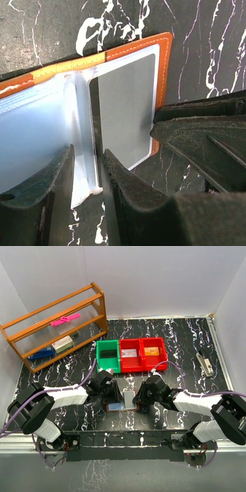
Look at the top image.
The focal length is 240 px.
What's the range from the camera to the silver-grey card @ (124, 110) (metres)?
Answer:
0.159 m
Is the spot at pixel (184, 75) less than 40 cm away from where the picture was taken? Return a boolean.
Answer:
true
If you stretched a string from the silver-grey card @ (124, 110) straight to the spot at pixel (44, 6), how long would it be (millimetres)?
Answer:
79 mm
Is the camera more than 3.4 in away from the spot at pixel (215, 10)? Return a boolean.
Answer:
true
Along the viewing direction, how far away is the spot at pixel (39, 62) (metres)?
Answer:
0.114 m
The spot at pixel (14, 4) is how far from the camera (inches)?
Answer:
3.8 in
